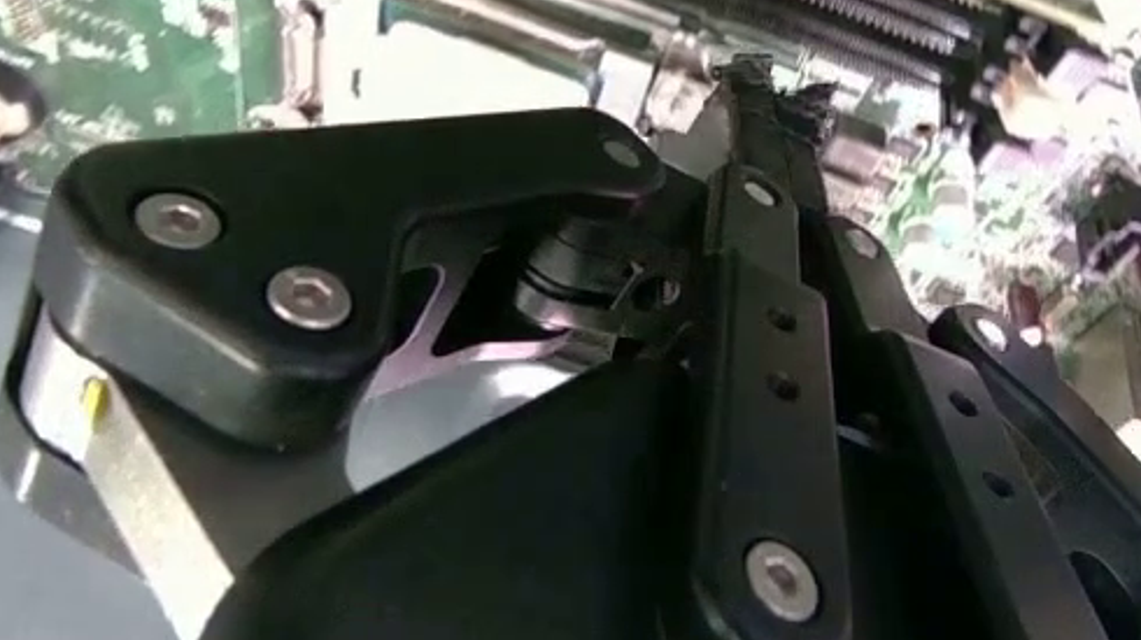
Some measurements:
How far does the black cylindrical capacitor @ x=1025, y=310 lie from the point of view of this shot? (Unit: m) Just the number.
0.192
